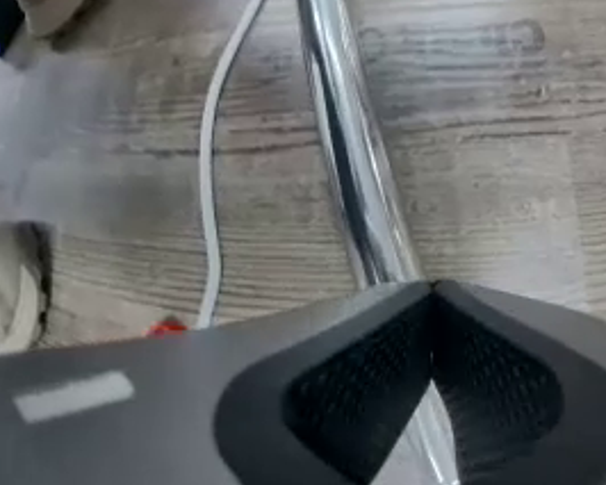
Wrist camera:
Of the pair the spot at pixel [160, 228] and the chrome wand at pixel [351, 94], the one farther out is the spot at pixel [160, 228].
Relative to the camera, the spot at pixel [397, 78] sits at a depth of 19 cm.
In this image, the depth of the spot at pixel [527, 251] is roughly 16 cm.
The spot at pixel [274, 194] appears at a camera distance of 22 cm.
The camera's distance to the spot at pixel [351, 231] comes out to 19 cm.
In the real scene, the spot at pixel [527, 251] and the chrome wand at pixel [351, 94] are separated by 13 cm, point to point.
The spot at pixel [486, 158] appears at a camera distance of 17 cm.
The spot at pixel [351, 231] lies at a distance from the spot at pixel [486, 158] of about 9 cm.
